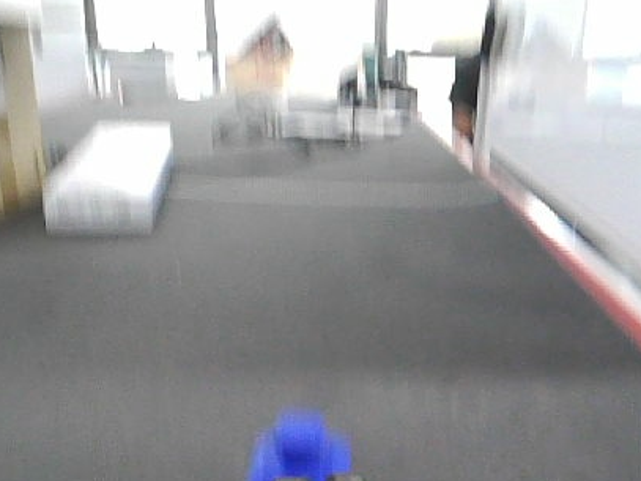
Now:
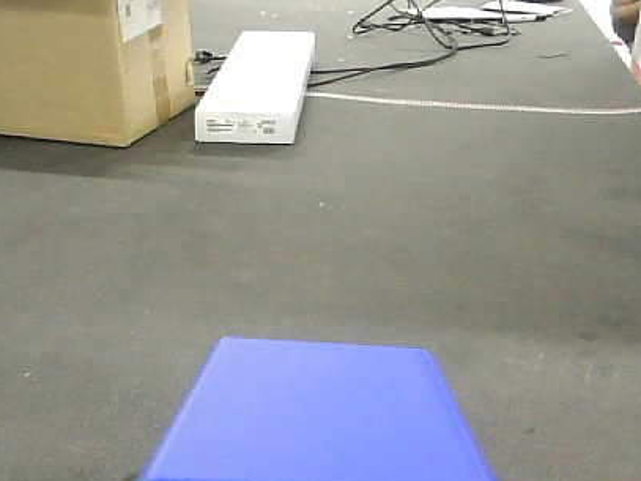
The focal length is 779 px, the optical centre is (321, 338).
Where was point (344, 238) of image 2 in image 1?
[203, 302]
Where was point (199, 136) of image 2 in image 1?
[49, 223]
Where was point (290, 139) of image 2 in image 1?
[148, 229]
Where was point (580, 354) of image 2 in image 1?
[446, 386]
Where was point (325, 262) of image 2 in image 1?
[183, 322]
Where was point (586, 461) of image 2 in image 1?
[460, 478]
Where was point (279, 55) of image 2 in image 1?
[136, 147]
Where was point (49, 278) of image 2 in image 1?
out of view
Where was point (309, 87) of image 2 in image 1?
[167, 181]
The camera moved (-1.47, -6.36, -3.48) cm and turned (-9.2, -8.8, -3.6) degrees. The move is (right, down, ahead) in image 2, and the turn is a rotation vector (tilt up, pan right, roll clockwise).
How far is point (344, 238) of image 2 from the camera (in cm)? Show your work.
Same point in image 1: (203, 302)
Lens distortion: small
With the camera's turn undone = (203, 302) rotated by (9.2, 8.8, 3.6) degrees = (329, 172)
Shift in y = 172 − 238 = -66 px
Pixels from centre = 172 − 338 = -166 px
Depth = (focal length × move down − pixels from centre × move ahead) / shift = (779 × (-6.36) − (-166) × (-3.48)) / (-66) = (-4954.44 − 577.68) / (-66) = -5532.12 / (-66) = 83.8 cm
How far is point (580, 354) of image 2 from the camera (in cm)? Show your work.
Same point in image 1: (446, 386)
Lens distortion: small
With the camera's turn undone = (446, 386) rotated by (9.2, 8.8, 3.6) degrees = (574, 272)
Shift in y = 272 − 354 = -82 px
Pixels from centre = 272 − 338 = -66 px
Depth = (focal length × move down − pixels from centre × move ahead) / shift = (779 × (-6.36) − (-66) × (-3.48)) / (-82) = (-4954.44 − 229.68) / (-82) = -5184.12 / (-82) = 63.2 cm
